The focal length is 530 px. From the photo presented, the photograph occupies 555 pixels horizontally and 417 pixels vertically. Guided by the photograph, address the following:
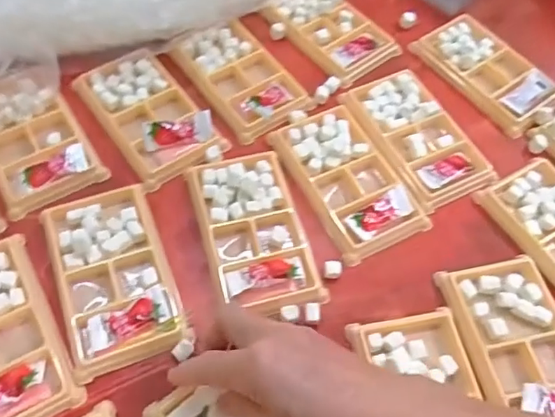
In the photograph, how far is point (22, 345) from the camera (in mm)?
371

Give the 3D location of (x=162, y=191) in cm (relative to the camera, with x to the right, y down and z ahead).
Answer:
(-9.4, -1.4, 43.6)

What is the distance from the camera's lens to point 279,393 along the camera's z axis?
0.894 ft

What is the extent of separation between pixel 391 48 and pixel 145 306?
33.7cm

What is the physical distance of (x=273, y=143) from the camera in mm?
461

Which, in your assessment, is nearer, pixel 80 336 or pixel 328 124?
pixel 80 336

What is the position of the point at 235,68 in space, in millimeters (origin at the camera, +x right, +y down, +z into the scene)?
(-39, -129, 494)

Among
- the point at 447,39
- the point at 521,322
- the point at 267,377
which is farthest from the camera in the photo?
the point at 447,39

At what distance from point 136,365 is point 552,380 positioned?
11.45 inches

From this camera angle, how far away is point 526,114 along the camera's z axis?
19.10 inches

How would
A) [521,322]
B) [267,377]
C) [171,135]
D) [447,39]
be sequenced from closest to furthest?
[267,377], [521,322], [171,135], [447,39]

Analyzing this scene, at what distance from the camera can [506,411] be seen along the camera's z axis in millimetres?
277

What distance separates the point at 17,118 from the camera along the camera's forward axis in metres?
0.456

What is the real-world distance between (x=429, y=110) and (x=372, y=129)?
0.056m

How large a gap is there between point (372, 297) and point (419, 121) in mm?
170

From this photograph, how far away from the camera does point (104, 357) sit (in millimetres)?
361

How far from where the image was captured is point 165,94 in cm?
47.7

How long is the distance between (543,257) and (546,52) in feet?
0.849

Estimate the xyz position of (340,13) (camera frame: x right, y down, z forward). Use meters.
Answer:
(0.064, -0.196, 0.536)

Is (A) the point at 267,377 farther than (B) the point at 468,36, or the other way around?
(B) the point at 468,36

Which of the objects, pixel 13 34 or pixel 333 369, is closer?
pixel 333 369

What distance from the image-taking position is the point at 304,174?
1.441 ft

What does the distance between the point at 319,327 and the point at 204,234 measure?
0.113 m
